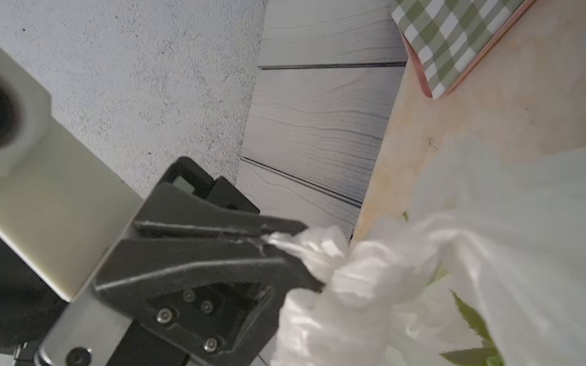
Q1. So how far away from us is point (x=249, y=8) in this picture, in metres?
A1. 0.579 m.

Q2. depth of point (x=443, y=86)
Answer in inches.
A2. 19.8 in.

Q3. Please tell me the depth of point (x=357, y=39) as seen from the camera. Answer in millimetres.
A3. 624 mm.

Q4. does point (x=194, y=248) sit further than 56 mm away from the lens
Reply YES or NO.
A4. YES.

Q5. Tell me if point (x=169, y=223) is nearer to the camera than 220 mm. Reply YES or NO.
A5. YES.

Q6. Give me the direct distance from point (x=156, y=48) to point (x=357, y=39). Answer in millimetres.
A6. 304 mm.

